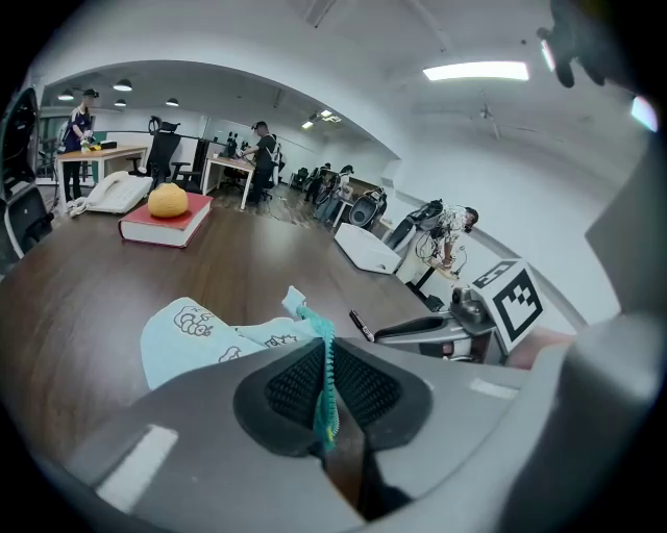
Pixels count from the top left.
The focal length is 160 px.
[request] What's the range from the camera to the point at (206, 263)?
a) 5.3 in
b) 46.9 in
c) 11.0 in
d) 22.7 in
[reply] c) 11.0 in
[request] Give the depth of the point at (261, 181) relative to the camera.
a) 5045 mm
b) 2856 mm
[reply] b) 2856 mm
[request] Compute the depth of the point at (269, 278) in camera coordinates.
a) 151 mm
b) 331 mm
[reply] b) 331 mm
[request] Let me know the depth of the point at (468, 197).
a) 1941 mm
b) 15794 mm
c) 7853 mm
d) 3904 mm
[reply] a) 1941 mm
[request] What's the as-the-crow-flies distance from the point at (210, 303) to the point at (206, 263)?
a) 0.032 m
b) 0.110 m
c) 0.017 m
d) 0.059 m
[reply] b) 0.110 m
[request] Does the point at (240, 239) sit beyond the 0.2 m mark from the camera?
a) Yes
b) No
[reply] a) Yes
